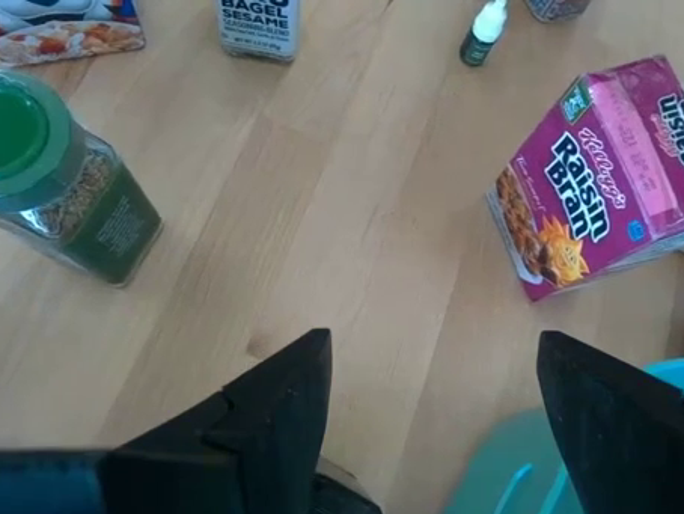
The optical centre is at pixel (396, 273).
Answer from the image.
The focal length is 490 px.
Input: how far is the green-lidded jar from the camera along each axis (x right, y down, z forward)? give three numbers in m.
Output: (-0.118, -0.036, 0.148)
